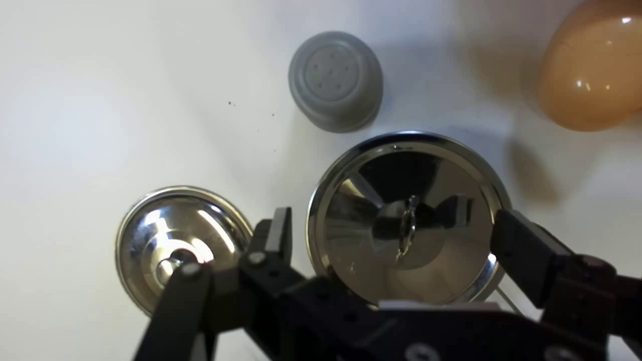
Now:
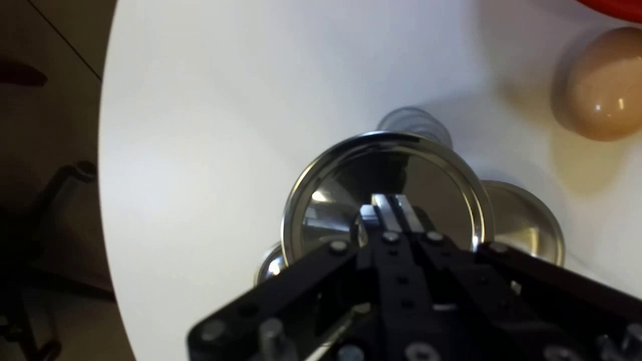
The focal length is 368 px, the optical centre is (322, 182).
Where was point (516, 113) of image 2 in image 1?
[479, 82]
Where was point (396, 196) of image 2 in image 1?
moved
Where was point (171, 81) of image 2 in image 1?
out of view
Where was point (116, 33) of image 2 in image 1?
out of view
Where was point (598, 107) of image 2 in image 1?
[579, 83]
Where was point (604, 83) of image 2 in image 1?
[594, 47]
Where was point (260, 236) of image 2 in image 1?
[136, 180]
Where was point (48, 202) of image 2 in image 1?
out of view
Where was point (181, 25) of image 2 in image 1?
out of view
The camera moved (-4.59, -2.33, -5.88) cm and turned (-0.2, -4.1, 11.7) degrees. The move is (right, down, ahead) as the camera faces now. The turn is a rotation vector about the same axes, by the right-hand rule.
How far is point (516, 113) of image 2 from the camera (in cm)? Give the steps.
Match in image 1: (479, 82)
Lens distortion: small
With the camera's turn undone = (479, 82) rotated by (0.2, 4.1, -11.7) degrees = (486, 44)
Parallax in y = 44 − 113 = -69 px
Pixels from centre = 44 − 182 = -138 px
Depth = (focal length × move down − pixels from centre × move ahead) ÷ parallax = (368 × (-2.33) − (-138) × (-5.88)) ÷ (-69) = (-857.44 − 811.44) ÷ (-69) = -1668.88 ÷ (-69) = 24.2 cm
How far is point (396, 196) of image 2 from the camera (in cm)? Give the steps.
Match in image 1: it moved, so can't triangulate
Depth by eye ≈ 16.8 cm
